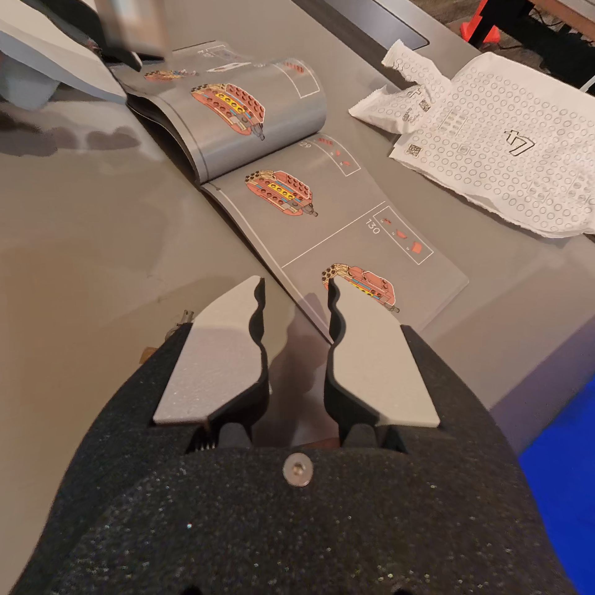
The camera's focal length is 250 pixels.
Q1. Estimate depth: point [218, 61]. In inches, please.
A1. around 10.0 inches

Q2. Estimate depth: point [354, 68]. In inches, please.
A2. around 11.5 inches

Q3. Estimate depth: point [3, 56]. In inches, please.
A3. around 5.5 inches

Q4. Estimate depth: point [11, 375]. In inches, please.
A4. around 5.2 inches

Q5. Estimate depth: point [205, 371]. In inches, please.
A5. around 2.9 inches

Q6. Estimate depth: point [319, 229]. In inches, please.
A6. around 7.6 inches

